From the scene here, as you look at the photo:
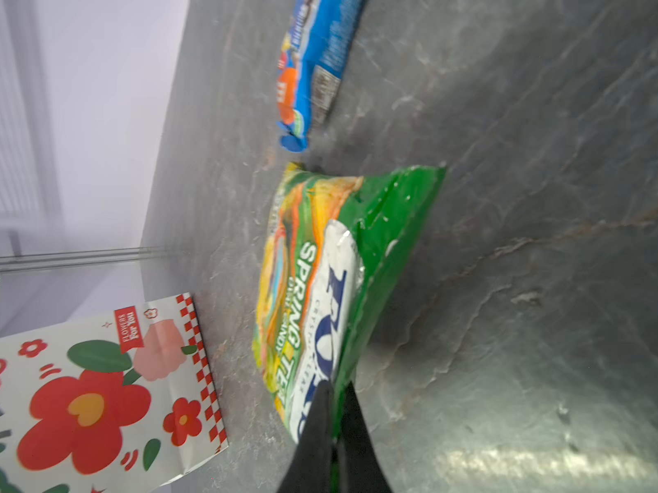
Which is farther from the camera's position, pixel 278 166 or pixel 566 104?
pixel 278 166

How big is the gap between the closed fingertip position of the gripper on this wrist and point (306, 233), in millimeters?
61

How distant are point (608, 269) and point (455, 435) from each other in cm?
9.1

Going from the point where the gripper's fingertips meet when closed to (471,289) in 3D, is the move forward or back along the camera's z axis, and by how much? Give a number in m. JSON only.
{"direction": "forward", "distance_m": 0.022}

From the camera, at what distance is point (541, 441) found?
0.105m

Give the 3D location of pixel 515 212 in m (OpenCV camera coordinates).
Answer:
(0.071, -0.012, 0.105)

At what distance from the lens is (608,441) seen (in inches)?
3.58

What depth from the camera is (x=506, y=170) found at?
10.5 cm

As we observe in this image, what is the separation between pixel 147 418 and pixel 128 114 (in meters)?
0.488

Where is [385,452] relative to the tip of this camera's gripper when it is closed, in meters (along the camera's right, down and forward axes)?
(0.032, 0.064, 0.067)

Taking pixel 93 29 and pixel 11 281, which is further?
pixel 11 281

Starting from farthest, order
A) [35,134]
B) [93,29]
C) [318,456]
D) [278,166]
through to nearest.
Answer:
[35,134], [93,29], [278,166], [318,456]

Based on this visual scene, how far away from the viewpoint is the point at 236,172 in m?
0.291

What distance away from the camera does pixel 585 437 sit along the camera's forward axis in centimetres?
9.5

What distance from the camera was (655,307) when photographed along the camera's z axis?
8.1 centimetres

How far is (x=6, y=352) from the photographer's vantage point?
31.0cm

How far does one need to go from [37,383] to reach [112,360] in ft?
0.205

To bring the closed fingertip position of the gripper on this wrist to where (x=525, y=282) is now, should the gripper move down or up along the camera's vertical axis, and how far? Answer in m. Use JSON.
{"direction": "up", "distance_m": 0.035}

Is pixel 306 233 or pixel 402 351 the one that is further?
pixel 402 351

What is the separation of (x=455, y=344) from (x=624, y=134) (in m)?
0.092

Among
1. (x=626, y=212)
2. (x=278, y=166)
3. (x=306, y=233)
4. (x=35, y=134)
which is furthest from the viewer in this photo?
(x=35, y=134)

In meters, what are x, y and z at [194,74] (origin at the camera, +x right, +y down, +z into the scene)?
(-0.184, -0.220, 0.373)

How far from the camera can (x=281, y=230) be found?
154 millimetres

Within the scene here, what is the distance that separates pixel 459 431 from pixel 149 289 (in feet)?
2.783

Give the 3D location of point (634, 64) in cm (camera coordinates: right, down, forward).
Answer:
(9.1, -5.1, 7.9)

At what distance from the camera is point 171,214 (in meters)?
0.515
